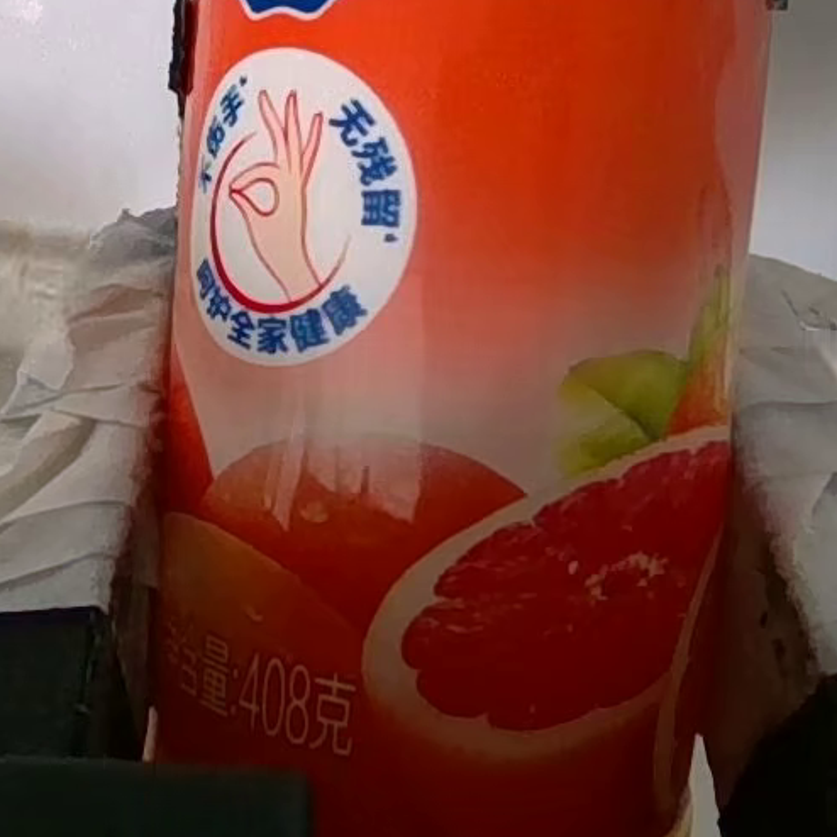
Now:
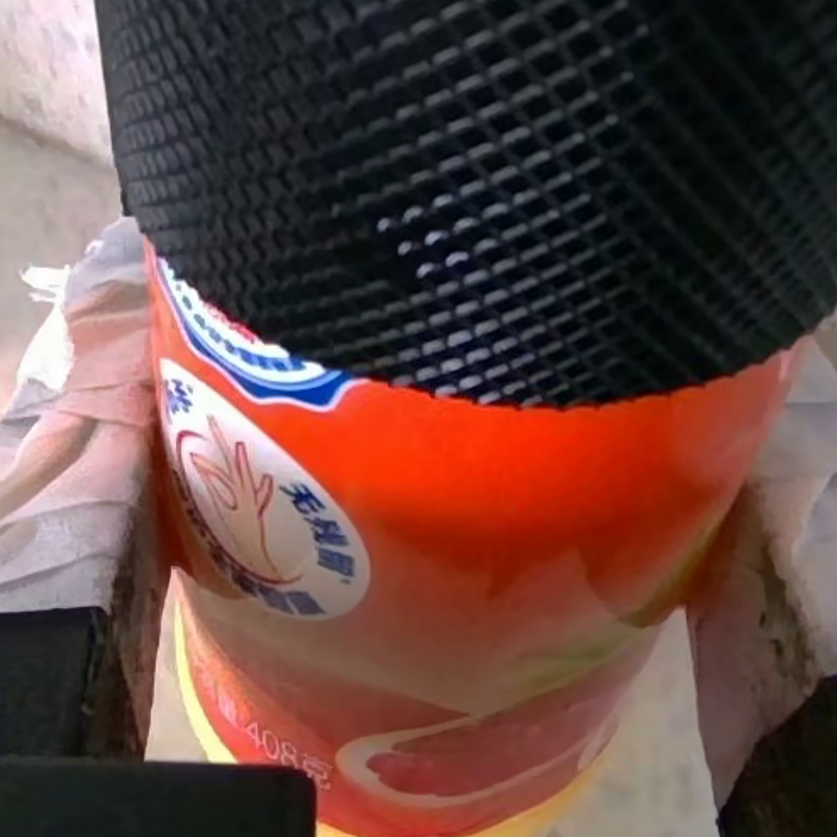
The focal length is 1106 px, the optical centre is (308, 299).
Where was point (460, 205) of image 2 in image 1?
moved
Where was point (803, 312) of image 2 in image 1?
on the gripper
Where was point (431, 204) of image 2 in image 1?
moved
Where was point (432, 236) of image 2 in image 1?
moved
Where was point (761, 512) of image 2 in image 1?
on the gripper
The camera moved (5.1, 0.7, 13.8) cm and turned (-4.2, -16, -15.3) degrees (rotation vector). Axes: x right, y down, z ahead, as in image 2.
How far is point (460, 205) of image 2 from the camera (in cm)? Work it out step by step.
Same point in image 1: it moved, so can't triangulate
Depth by eye ≈ 6.5 cm
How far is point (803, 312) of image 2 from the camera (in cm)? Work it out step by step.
Same point in image 1: it moves with the camera, so can't triangulate
Depth by eye ≈ 7.5 cm
